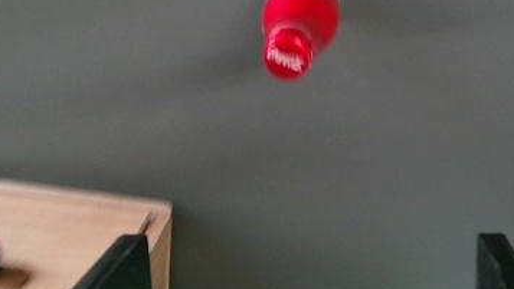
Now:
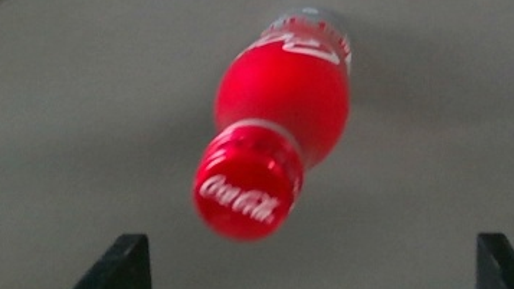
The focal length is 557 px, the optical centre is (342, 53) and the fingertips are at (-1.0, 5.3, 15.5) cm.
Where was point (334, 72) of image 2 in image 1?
[330, 1]
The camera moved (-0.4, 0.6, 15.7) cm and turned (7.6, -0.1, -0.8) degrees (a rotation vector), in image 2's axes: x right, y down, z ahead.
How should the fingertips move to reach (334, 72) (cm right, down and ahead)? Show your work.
In image 1: (330, 1)
Lens distortion: small
With the camera's turn undone = (330, 1) rotated by (-7.6, 0.1, 0.8) degrees = (331, 75)
Shift in x = 331 - 334 = -3 px, too small to triangulate
Depth ≈ 21.3 cm
Right of the camera = (x - centre x) * depth / focal length = (334 - 342) * 21.3 / 557 = -0.3 cm
Down from the camera = (y - centre y) * depth / focal length = (72 - 53) * 21.3 / 557 = 0.7 cm
Offset = (right, down, depth) - fingertips = (-0.3, 0.7, 21.3) - (-1.0, 5.3, 15.5) = (0.7, -4.6, 5.8) cm
Would closing now pinch that exact spot? no
